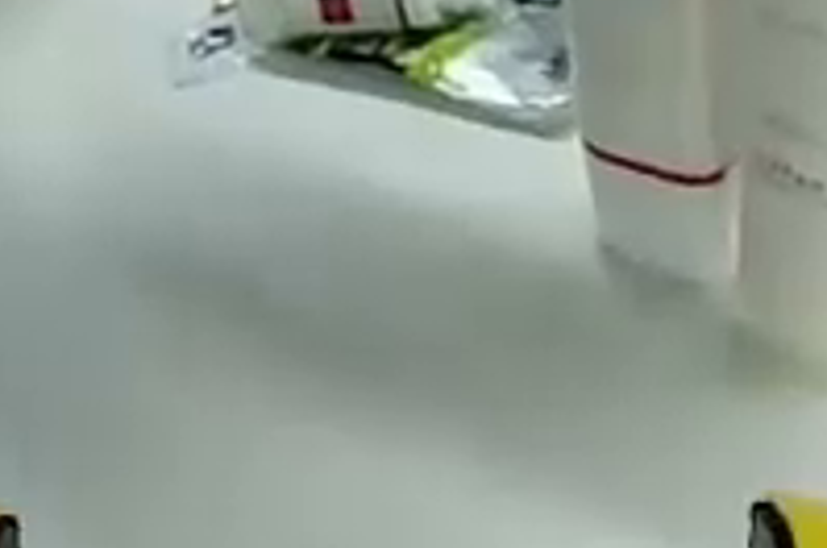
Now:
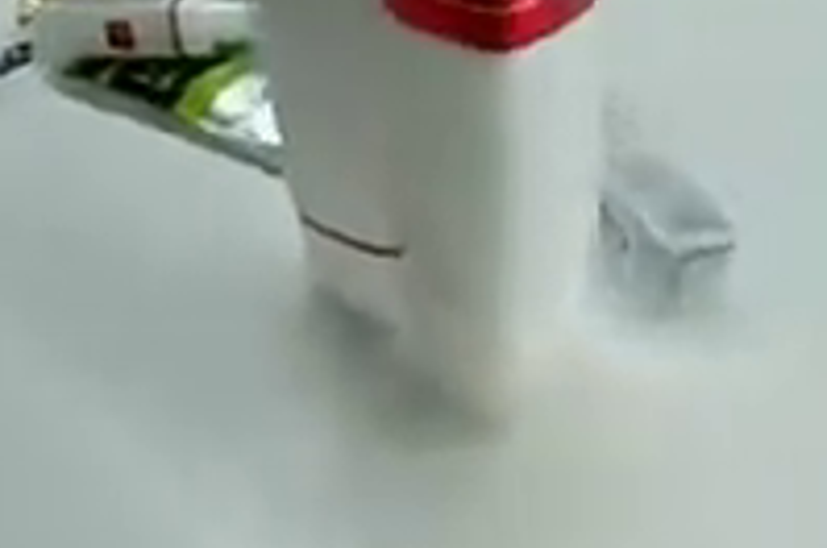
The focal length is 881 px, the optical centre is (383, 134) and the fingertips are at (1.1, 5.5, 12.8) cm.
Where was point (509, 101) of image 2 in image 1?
out of view
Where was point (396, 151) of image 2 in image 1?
[726, 32]
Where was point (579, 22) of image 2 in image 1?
out of view
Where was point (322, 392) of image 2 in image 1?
[617, 357]
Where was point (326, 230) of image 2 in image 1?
[624, 161]
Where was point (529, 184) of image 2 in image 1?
out of view
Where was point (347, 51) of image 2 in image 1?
out of view
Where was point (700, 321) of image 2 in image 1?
out of view
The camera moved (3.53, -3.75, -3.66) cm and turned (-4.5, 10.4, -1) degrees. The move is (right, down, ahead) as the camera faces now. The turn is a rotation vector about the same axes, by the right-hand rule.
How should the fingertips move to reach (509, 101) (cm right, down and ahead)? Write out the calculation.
Same point in image 1: out of view, so can't triangulate
Estimated depth ≈ 16.7 cm
Right of the camera = (x - centre x) · depth / focal length = (509 - 383) · 16.7 / 881 = 2.4 cm
Down from the camera = (y - centre y) · depth / focal length = (101 - 134) · 16.7 / 881 = -0.6 cm
Offset = (right, down, depth) - fingertips = (2.4, -0.6, 16.7) - (1.1, 5.5, 12.8) = (1.3, -6.1, 3.9) cm
Would closing now pinch that exact spot? no
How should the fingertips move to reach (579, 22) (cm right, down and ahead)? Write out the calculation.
Same point in image 1: out of view, so can't triangulate
Estimated depth ≈ 16.8 cm
Right of the camera = (x - centre x) · depth / focal length = (579 - 383) · 16.8 / 881 = 3.7 cm
Down from the camera = (y - centre y) · depth / focal length = (22 - 134) · 16.8 / 881 = -2.1 cm
Offset = (right, down, depth) - fingertips = (3.7, -2.1, 16.8) - (1.1, 5.5, 12.8) = (2.6, -7.6, 4.0) cm
Would closing now pinch that exact spot? no
